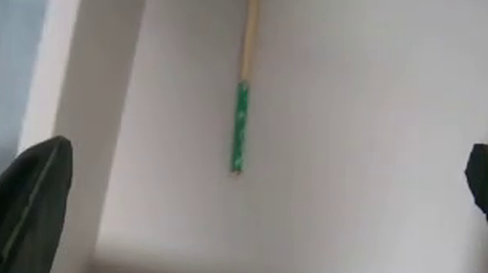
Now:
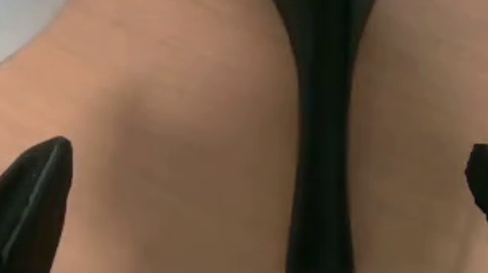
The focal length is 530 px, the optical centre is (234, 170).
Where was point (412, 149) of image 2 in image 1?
out of view
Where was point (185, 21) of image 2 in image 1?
out of view
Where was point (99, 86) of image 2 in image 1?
out of view
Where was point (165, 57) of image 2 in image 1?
out of view
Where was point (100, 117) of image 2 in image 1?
out of view
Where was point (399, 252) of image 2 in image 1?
out of view
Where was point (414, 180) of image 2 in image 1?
out of view
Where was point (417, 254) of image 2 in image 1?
out of view
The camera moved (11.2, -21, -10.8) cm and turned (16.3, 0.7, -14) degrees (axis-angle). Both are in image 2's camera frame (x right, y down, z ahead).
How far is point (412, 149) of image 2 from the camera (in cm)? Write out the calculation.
Same point in image 1: out of view, so can't triangulate
Depth by eye ≈ 21.4 cm
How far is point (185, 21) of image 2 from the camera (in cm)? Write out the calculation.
Same point in image 1: out of view, so can't triangulate
Depth by eye ≈ 22.4 cm
